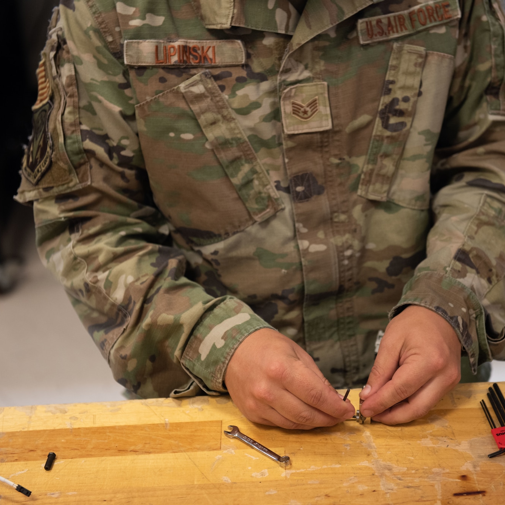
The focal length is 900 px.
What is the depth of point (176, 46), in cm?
91.8
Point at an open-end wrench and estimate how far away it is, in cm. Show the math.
Location: (257, 446)
Endpoints: (223, 429), (288, 464)
Size in pixels = sqrt((288 - 223)**2 + (464 - 429)**2) = 74 px
Physical size ~ 6.9 cm
Depth = focal length * physical size / size in pixels = 900 * 6.9 / 74 = 83.9 cm
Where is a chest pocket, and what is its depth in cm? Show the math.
Location: (202, 162)
Endpoints: (167, 90), (235, 230)
Size in pixels = sqrt((235 - 167)**2 + (230 - 90)**2) = 156 px
Physical size ~ 16.6 cm
Depth = focal length * physical size / size in pixels = 900 * 16.6 / 156 = 95.8 cm
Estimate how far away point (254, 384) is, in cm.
85.2
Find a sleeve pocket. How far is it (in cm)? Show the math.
Location: (55, 127)
Endpoints: (50, 195), (56, 9)
Size in pixels = sqrt((56 - 50)**2 + (195 - 9)**2) = 186 px
Physical size ~ 19.3 cm
Depth = focal length * physical size / size in pixels = 900 * 19.3 / 186 = 93.4 cm
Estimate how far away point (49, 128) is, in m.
0.937
